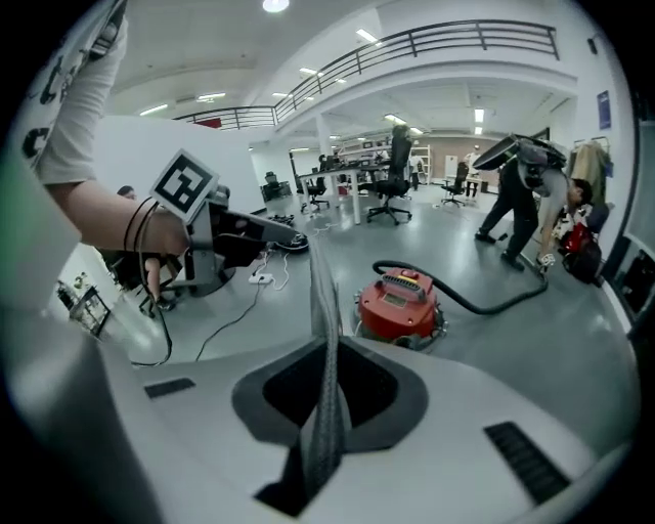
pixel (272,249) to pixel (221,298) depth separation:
0.66 m
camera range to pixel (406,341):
0.32 m
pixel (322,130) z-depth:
3.55 m
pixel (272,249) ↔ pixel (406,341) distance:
1.82 m
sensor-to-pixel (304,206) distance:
3.60 m
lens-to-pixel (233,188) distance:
3.44 m
